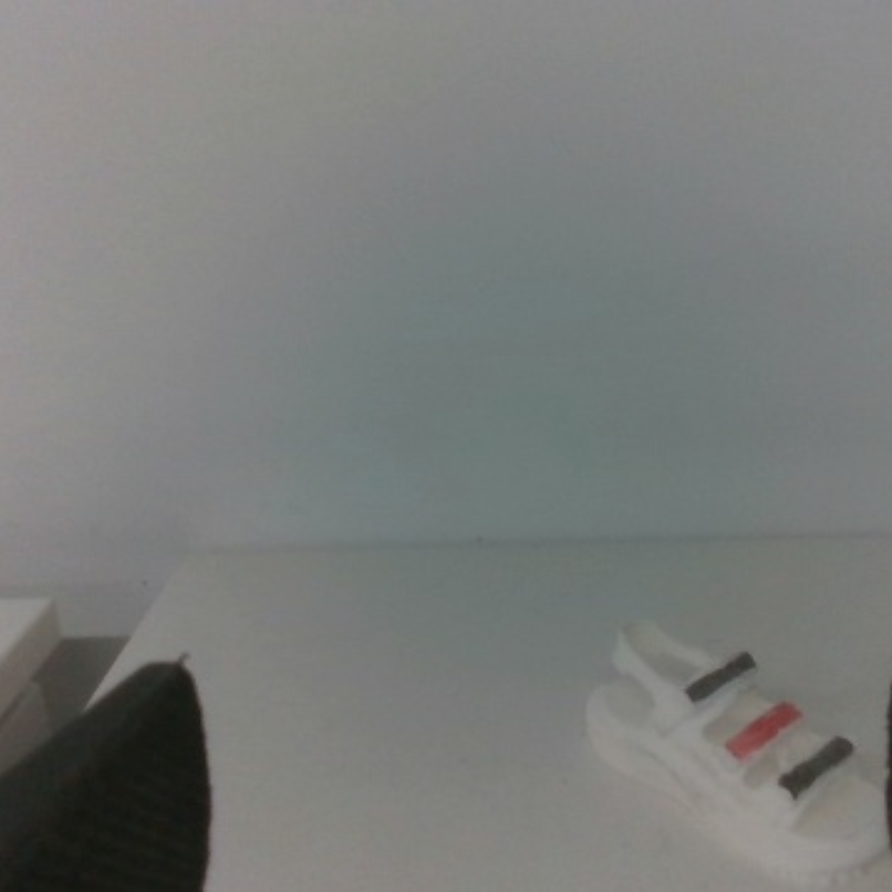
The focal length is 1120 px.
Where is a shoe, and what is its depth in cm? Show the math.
Pixel: (739, 779)
Opposite edges: (701, 831), (794, 706)
Span in pixels = sqrt((794 - 701)**2 + (831 - 706)**2) = 156 px
True span ~ 5.9 cm
Depth = focal length * true span / span in pixels = 1120 * 5.9 / 156 = 42.4 cm
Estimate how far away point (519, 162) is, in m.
0.591
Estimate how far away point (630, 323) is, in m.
0.627
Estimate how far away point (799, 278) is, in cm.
61.8
